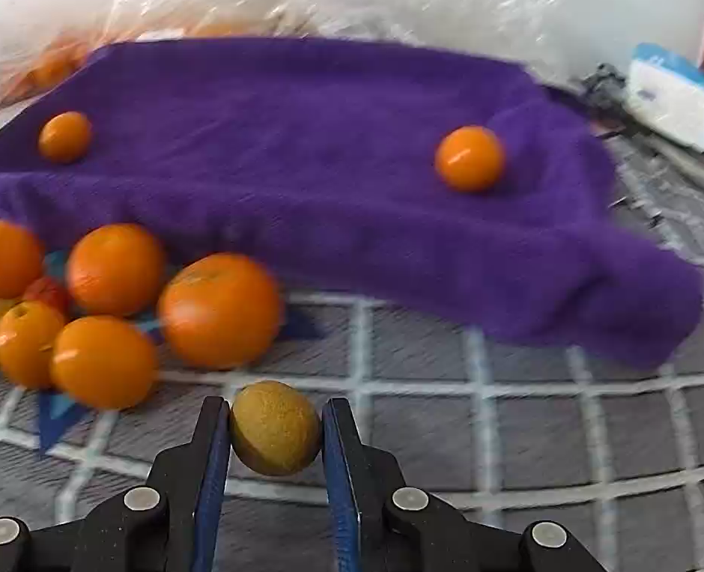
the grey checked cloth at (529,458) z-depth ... 14 centimetres.
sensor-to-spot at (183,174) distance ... 23 centimetres.
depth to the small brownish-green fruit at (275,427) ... 10 centimetres.
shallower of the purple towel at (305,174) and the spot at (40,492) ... The spot at (40,492).
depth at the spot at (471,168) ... 21 centimetres.
